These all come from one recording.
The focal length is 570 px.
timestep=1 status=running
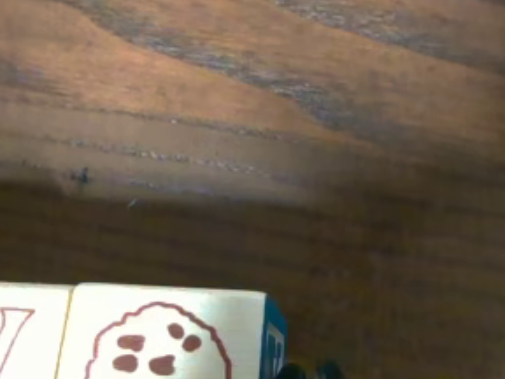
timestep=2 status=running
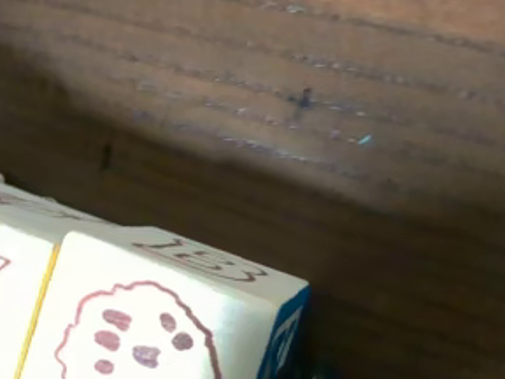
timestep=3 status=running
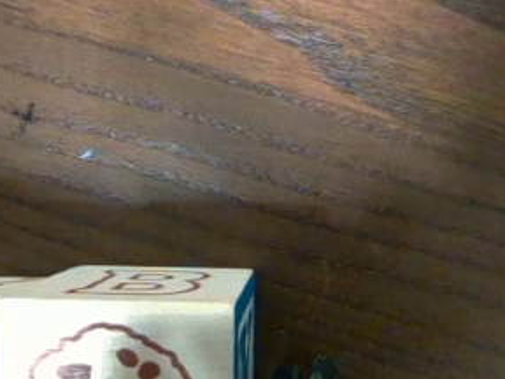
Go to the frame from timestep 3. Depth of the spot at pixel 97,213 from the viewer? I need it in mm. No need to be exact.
Its depth is about 101 mm.

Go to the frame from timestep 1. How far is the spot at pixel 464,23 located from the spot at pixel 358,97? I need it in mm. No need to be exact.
Close to 26 mm.

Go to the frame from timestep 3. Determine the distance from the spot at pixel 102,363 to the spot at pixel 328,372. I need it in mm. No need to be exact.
Just about 33 mm.

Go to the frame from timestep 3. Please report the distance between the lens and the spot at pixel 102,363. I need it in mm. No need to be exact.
72 mm, roughly.

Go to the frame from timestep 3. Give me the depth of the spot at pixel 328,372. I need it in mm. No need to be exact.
Its depth is about 85 mm.

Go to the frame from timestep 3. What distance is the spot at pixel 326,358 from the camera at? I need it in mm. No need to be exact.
I'd say 91 mm.

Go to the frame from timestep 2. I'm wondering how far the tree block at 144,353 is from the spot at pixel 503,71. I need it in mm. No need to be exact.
roughly 69 mm

